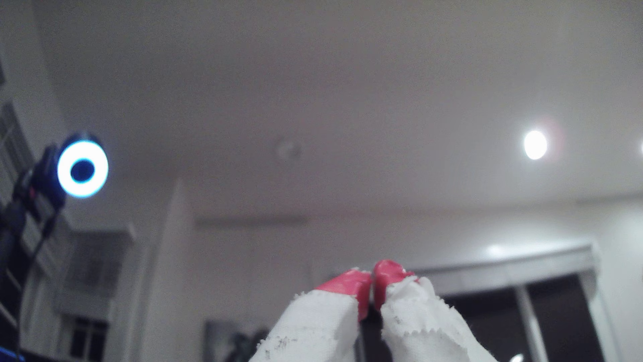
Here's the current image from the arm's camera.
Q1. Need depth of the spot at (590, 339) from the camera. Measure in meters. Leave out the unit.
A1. 1.22

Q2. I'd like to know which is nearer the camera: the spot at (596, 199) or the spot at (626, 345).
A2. spot at (626, 345)

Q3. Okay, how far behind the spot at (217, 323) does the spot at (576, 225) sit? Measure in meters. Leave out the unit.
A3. 0.23

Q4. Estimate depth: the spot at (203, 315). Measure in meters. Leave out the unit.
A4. 1.40

